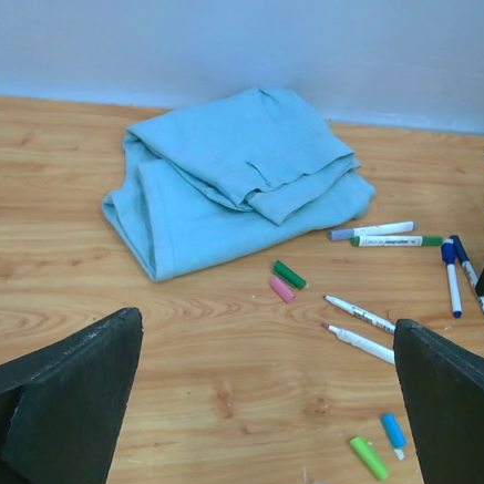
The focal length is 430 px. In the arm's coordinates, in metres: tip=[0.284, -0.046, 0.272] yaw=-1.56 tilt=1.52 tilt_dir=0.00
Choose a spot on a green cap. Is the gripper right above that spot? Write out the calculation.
Green cap: pixel (366, 453)
Spot straight below the gripper: (214, 478)
Gap right in the image ≈ 0.131 m
Gap up in the image ≈ 0.027 m
Image right, in the arm's axes = (cos(yaw), sin(yaw)) = (cos(-1.56), sin(-1.56)) = (0.011, -1.000)
Image up, in the arm's axes = (-sin(yaw), cos(yaw)) = (1.000, 0.011)
Move = gap right · image right + gap up · image up = 0.131 · (0.011, -1.000) + 0.027 · (1.000, 0.011) = (0.028, -0.131) m
New position = tip + move = (0.284, -0.046) + (0.028, -0.131) = (0.312, -0.177) m
Distance to move = √(0.028² + (-0.131)²) = 0.134 m
Lined up (within 0.02 m)? 0.134 ≥ 0.02, so no
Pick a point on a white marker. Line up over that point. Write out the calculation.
White marker: pixel (383, 323)
Spot straight below the gripper: (214, 478)
Gap right in the image ≈ 0.165 m
Gap up in the image ≈ 0.161 m
Image right, in the arm's axes = (cos(yaw), sin(yaw)) = (cos(-1.56), sin(-1.56)) = (0.011, -1.000)
Image up, in the arm's axes = (-sin(yaw), cos(yaw)) = (1.000, 0.011)
Move = gap right · image right + gap up · image up = 0.165 · (0.011, -1.000) + 0.161 · (1.000, 0.011) = (0.163, -0.163) m
New position = tip + move = (0.284, -0.046) + (0.163, -0.163) = (0.447, -0.209) m
Distance to move = √(0.163² + (-0.163)²) = 0.231 m
Already lined up (within 0.02 m)? 0.231 ≥ 0.02, so no
